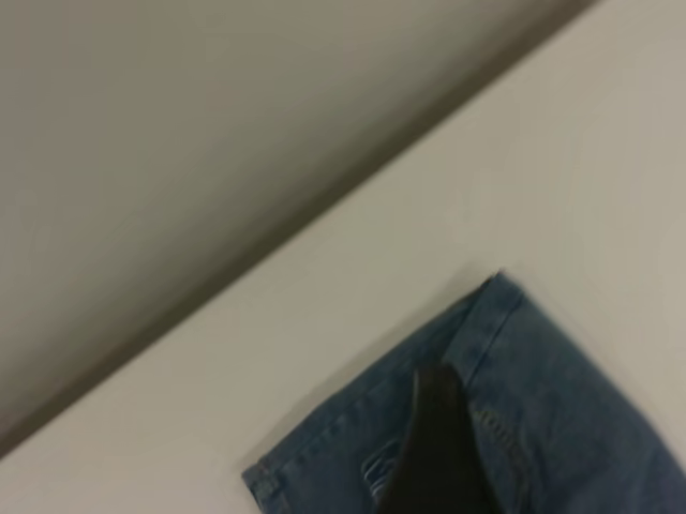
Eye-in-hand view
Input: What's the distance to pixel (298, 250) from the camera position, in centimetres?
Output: 58.2 cm.
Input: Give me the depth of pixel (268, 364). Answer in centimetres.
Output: 55.1 cm.
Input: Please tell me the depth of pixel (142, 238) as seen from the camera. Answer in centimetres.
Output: 56.3 cm.
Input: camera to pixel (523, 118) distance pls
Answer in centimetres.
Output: 58.5 cm.
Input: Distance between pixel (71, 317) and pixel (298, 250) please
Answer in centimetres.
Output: 21.5 cm.
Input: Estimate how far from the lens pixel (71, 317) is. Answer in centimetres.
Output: 59.7 cm.
